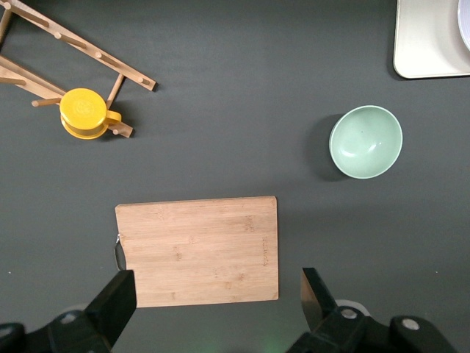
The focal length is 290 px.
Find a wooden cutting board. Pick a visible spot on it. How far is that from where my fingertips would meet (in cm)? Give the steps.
Where the fingertips would meet: pixel (219, 287), depth ≈ 16.4 cm
Wooden cutting board: pixel (198, 251), depth ≈ 60.4 cm
Forward = object depth - fingertip depth = 60.4 - 16.4 = 44.0 cm
Right of the fingertips ≈ -7.2 cm
Down from the fingertips ≈ 9.1 cm
Total distance = sqrt(forward^2 + right^2 + down^2) = sqrt(44.0^2 + (-7.2)^2 + 9.1^2) = 45.5 cm
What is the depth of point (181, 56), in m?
0.53
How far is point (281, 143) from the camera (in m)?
0.57
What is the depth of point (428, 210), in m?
0.61
